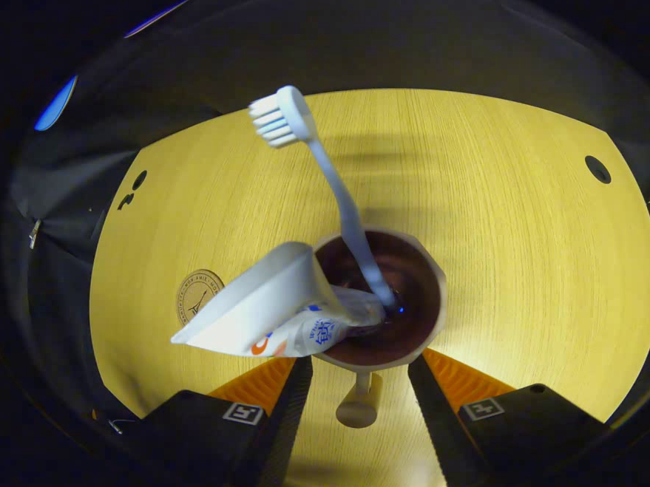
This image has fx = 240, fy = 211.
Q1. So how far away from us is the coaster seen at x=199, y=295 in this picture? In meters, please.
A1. 0.254 m

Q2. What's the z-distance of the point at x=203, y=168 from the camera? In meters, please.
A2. 0.322 m

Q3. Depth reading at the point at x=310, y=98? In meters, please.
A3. 0.309 m

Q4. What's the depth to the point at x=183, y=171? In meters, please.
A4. 0.339 m

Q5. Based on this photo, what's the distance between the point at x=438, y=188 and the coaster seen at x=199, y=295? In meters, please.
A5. 0.300 m

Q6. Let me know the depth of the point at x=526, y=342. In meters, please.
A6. 0.143 m

